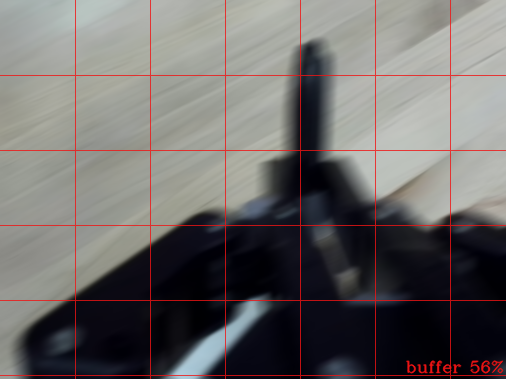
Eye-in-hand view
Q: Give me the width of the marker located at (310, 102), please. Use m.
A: 0.012
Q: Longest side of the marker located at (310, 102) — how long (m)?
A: 0.043
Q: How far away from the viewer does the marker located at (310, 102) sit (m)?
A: 0.159
